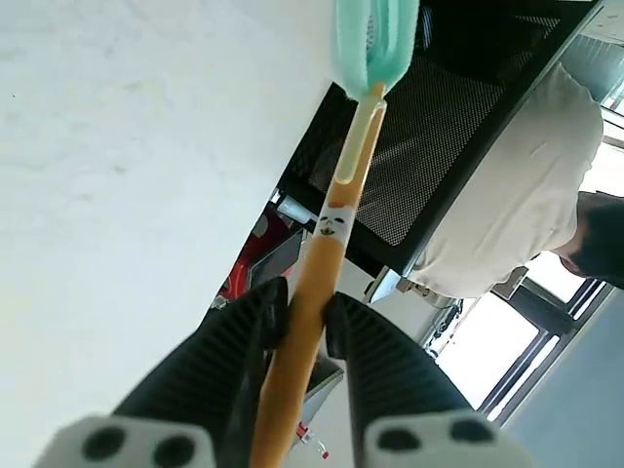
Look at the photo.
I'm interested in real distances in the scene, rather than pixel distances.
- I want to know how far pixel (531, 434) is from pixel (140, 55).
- 248.6 centimetres.
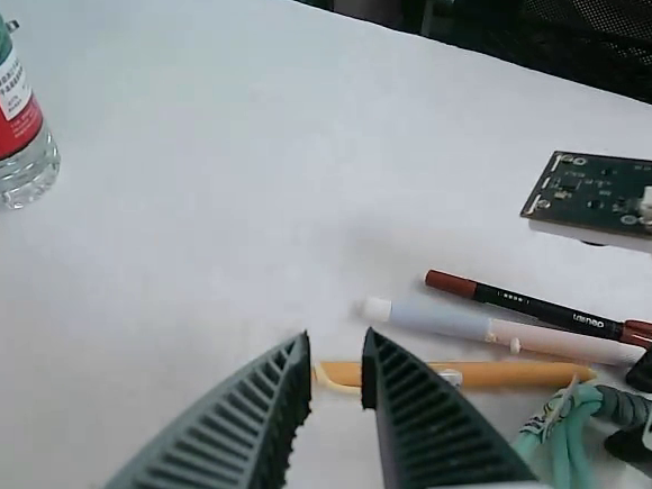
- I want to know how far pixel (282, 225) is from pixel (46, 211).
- 12.9 centimetres.
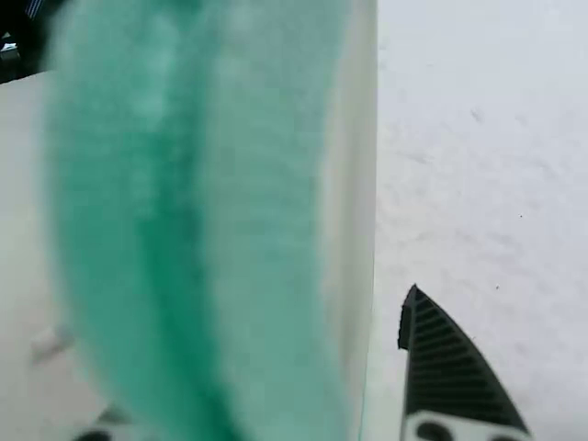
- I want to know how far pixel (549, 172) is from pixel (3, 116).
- 48.5 centimetres.
